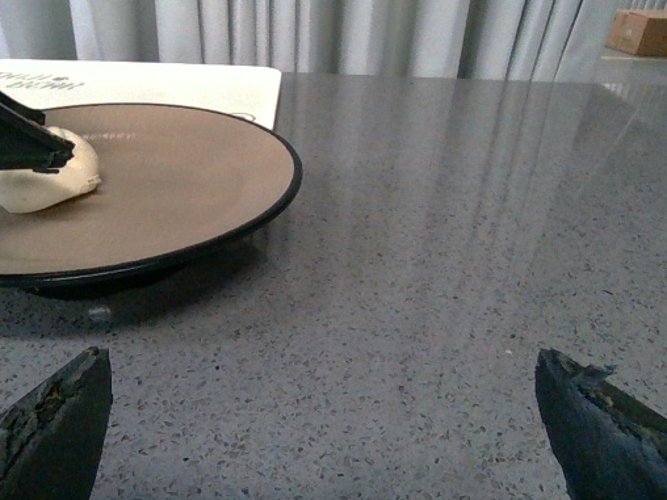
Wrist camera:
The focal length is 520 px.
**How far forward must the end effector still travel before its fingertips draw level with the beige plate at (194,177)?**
8.9 in

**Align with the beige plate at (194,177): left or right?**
left

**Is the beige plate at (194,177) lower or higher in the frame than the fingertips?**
higher

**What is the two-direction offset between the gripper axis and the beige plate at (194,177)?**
2.2 in to the left, 2.2 in down

